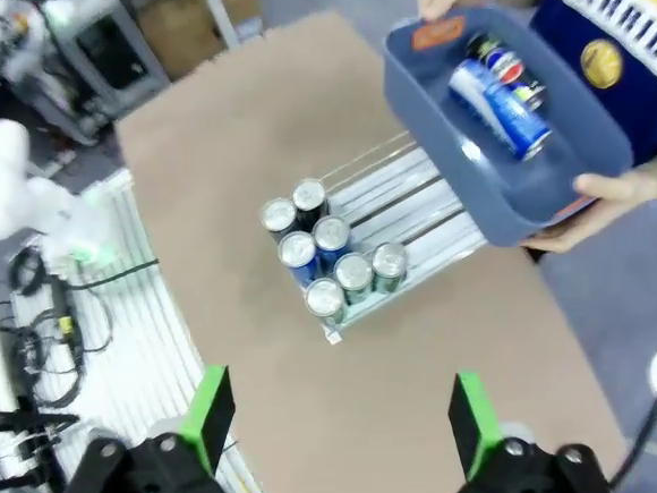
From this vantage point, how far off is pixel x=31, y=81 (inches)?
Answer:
The camera is 55.2 in from pixel x=31, y=81.
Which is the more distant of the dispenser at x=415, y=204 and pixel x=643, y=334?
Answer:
The more distant is pixel x=643, y=334.
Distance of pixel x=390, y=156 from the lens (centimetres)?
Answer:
That's 75.2 cm.
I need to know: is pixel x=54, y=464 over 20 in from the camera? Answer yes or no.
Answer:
Yes
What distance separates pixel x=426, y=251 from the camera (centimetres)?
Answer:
The camera is 68.8 cm from pixel x=426, y=251.
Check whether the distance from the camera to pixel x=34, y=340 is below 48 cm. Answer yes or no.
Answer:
No
